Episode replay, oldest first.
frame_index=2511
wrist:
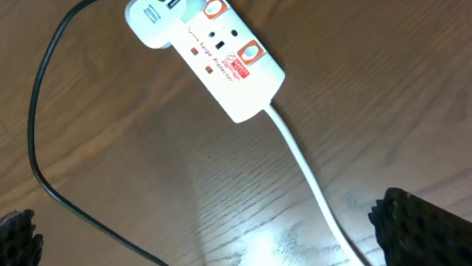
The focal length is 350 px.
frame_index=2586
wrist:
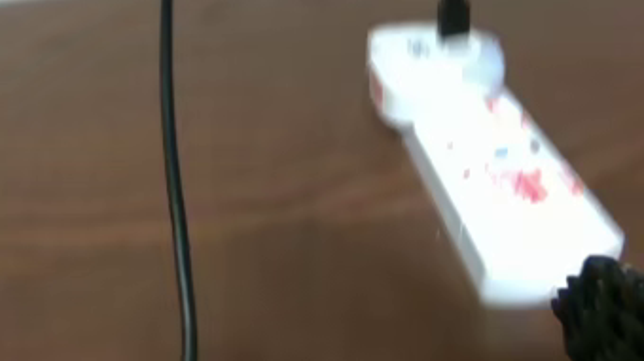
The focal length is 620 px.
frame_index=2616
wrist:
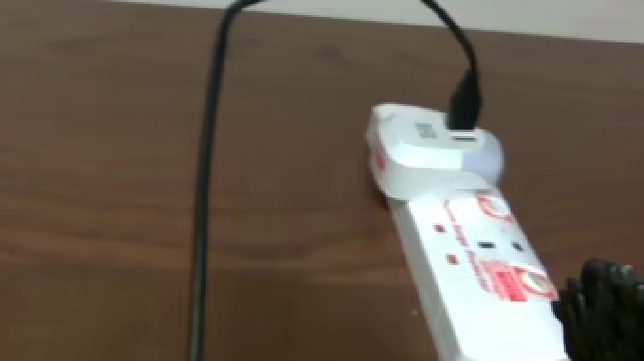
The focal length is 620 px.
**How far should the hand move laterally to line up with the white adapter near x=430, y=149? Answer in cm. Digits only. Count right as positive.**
10.0

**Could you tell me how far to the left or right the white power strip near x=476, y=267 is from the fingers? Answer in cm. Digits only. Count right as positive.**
11.4

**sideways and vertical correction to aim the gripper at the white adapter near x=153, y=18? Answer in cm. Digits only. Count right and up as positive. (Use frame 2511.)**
[-3.5, 1.4]

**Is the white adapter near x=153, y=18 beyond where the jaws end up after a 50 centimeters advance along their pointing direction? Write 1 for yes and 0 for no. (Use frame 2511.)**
0

